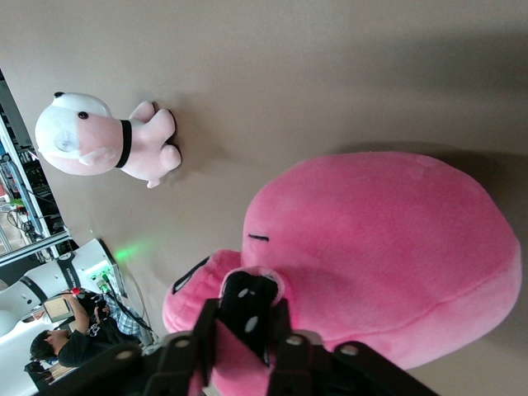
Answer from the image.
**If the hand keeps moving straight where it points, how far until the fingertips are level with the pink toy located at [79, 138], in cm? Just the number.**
25.3

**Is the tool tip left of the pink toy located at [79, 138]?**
No

